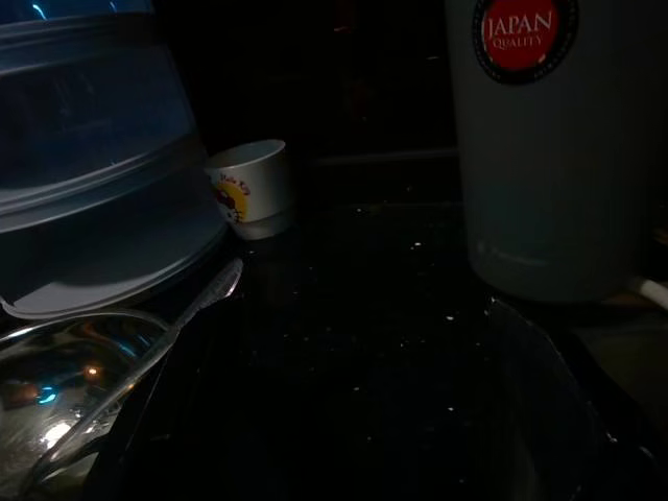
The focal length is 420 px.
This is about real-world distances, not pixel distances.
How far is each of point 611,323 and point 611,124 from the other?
0.122 m

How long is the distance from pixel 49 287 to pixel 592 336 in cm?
45.8

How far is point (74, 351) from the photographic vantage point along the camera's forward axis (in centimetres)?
22.3

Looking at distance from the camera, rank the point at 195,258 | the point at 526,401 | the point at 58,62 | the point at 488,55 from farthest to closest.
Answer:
the point at 195,258
the point at 58,62
the point at 488,55
the point at 526,401

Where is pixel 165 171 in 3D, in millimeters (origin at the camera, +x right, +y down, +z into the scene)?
(-150, -58, 371)

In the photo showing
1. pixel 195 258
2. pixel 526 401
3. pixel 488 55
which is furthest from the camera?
pixel 195 258

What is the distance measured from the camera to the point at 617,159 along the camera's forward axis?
0.708 feet

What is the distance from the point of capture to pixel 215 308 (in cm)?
9.5

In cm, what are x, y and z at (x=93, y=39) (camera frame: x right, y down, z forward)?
(-18.3, -15.0, 31.7)

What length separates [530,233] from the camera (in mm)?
250

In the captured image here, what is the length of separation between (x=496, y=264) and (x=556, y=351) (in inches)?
8.29

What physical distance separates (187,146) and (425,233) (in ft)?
0.772

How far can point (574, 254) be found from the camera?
0.246 meters

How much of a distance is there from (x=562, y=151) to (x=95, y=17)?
1.109 ft

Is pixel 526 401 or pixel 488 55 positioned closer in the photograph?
pixel 526 401

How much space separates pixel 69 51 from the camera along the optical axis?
0.309 m

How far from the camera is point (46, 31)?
0.298 meters

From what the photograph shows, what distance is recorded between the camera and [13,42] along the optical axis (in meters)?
0.293

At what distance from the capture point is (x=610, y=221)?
23.4cm

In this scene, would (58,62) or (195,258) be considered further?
(195,258)

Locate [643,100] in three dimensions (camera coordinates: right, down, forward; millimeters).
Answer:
(151, -65, 201)

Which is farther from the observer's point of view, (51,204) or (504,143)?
(51,204)

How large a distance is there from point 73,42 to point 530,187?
0.335m
